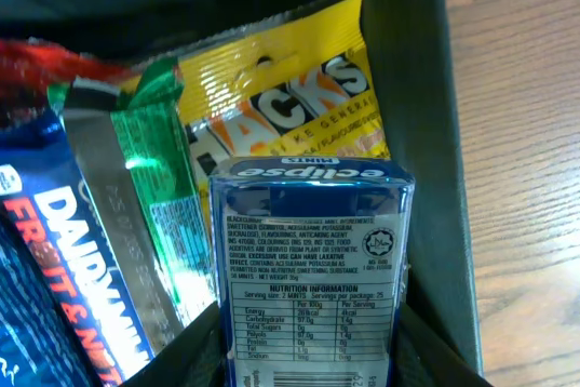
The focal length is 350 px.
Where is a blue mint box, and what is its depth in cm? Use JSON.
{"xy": [308, 271], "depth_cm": 6.9}
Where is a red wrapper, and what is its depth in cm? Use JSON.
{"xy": [22, 58], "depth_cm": 12.0}
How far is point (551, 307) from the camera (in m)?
0.24
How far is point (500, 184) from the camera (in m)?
0.21
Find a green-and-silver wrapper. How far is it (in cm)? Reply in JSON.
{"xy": [152, 205], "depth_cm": 9.9}
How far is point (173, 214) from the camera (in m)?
0.10
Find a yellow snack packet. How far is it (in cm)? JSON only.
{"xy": [282, 108], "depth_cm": 13.6}
